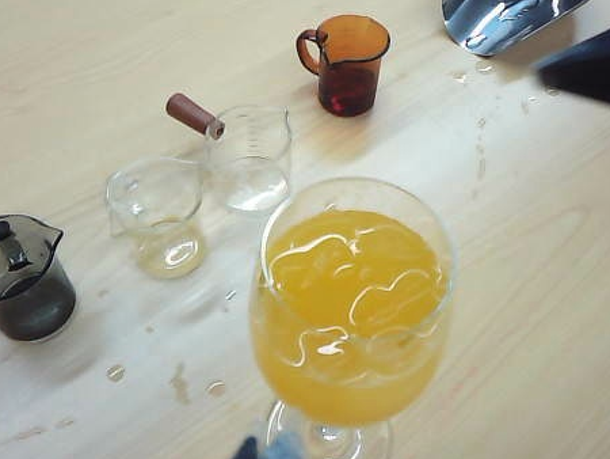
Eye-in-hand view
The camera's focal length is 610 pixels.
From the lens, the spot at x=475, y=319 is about 41.1 centimetres away.
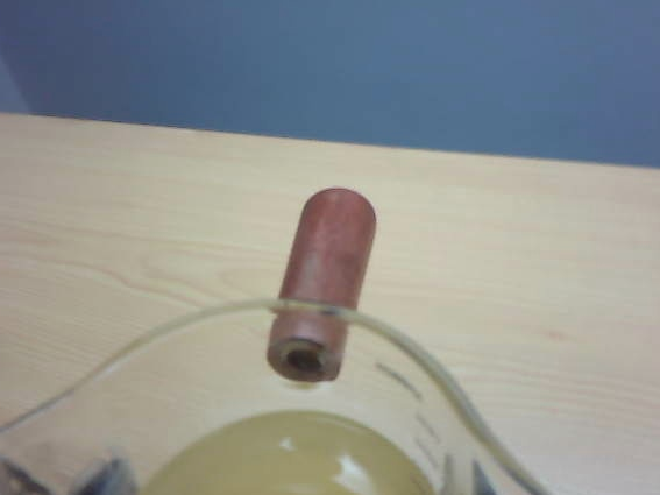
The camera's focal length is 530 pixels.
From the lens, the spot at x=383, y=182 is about 43.7 centimetres away.
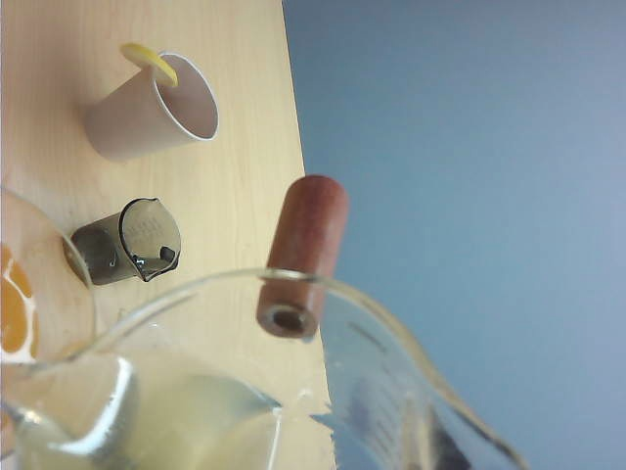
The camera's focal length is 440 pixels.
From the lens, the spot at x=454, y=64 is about 71.1 centimetres away.
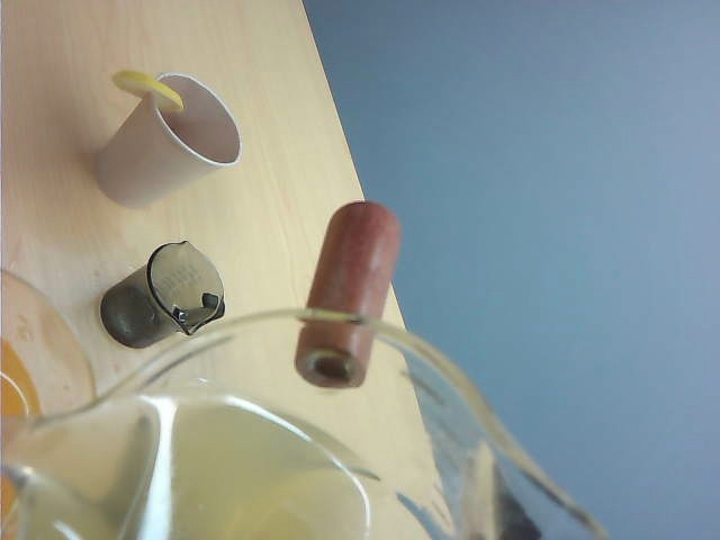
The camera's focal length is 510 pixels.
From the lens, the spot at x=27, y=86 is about 37.3 centimetres away.
